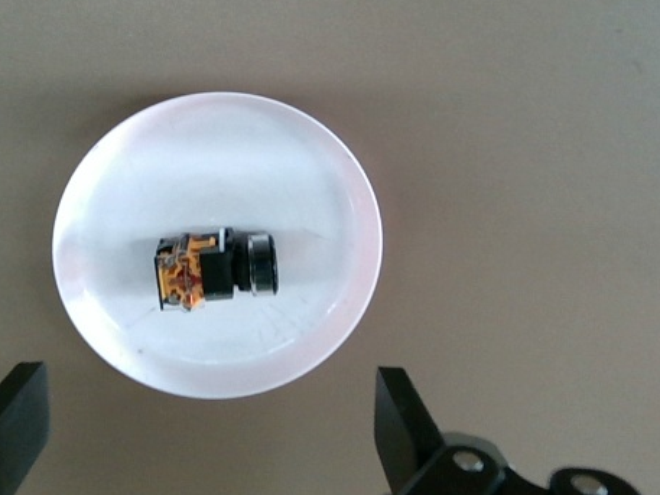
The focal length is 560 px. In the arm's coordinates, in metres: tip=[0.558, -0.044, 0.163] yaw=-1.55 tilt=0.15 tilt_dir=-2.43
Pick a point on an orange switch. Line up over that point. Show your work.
Orange switch: pixel (214, 269)
Spot straight below the gripper: (204, 214)
Gap right in the picture ≈ 0.005 m
Gap up in the picture ≈ -0.022 m
Picture right, in the arm's axes = (cos(yaw), sin(yaw)) = (cos(-1.55), sin(-1.55)) = (0.021, -1.000)
Picture up, in the arm's axes = (-sin(yaw), cos(yaw)) = (1.000, 0.021)
Move = gap right × picture right + gap up × picture up = 0.005 × (0.021, -1.000) + (-0.022) × (1.000, 0.021) = (-0.022, -0.005) m
Goal = tip + move = (0.558, -0.044) + (-0.022, -0.005) = (0.536, -0.049) m
Length of the move = √((-0.022)² + (-0.005)²) = 0.023 m
Lined up before moving (within 0.02 m)? 0.023 ≥ 0.02, so no
